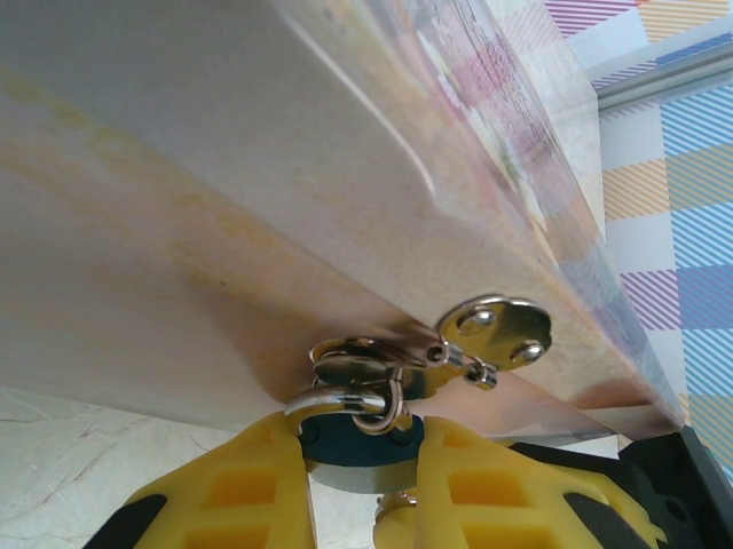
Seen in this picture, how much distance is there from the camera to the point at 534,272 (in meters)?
0.06

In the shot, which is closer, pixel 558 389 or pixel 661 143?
pixel 558 389

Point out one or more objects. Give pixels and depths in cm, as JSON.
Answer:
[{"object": "pink tin", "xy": [230, 172], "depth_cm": 4.6}]

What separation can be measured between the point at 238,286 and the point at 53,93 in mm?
33

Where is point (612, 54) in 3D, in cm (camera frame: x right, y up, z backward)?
(37.0, 32.5, -65.2)

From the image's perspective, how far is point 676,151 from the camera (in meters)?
0.68

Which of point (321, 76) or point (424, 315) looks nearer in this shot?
point (321, 76)

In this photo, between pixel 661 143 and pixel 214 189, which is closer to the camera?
pixel 214 189

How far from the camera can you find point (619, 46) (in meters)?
0.64

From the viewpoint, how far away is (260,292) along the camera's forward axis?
6.7 cm

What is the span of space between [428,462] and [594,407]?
5.8 centimetres

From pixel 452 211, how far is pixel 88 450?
14.0 cm

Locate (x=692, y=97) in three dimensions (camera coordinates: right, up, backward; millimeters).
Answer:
(508, 273, -680)

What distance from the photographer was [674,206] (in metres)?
0.67

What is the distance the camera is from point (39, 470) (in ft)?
0.41

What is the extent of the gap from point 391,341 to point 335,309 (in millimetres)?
14

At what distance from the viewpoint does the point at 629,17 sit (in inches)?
23.10

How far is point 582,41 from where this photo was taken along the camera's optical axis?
2.054ft
